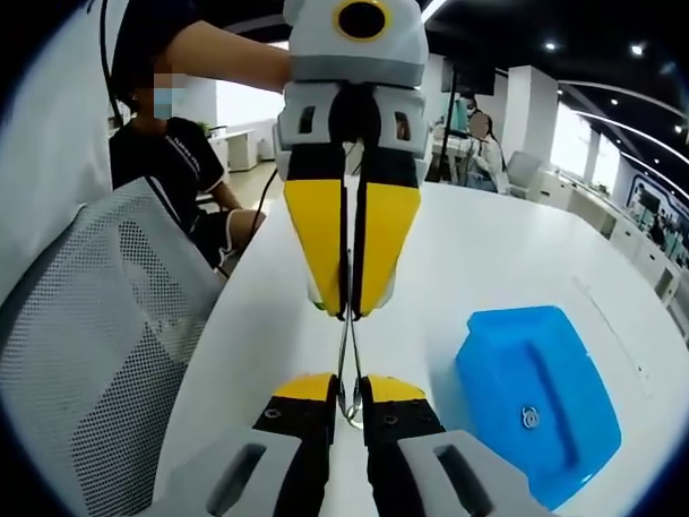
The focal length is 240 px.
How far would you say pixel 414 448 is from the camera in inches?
1.93

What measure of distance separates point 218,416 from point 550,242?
2.135 feet

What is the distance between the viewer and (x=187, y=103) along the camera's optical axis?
3191mm

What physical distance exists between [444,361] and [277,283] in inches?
7.64

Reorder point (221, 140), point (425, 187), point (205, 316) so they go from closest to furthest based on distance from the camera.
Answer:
point (205, 316), point (425, 187), point (221, 140)

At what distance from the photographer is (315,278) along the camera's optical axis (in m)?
0.085

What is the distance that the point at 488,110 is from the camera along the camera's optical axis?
10.215 feet

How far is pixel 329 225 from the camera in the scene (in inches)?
3.41

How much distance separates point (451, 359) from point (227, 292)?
244 mm

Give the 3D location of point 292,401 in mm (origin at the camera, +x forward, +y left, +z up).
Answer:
(77, 20, -53)

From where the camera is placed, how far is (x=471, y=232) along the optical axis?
0.398 meters

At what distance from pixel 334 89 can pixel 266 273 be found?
8.79 inches

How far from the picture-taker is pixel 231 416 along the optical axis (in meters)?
0.135

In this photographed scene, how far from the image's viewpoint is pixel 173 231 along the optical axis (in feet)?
0.672

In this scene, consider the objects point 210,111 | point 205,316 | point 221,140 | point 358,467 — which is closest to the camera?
point 358,467

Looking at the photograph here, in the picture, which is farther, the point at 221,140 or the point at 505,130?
the point at 505,130

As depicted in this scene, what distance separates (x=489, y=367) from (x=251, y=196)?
9.476 ft

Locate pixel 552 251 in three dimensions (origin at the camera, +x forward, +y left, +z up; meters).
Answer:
(0.366, -0.441, 0.020)

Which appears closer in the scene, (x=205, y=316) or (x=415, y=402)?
(x=415, y=402)

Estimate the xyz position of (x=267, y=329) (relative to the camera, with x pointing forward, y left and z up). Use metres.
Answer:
(0.211, 0.073, -0.067)

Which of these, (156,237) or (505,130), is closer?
(156,237)

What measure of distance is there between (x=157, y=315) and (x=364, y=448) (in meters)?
0.221

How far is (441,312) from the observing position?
0.235m
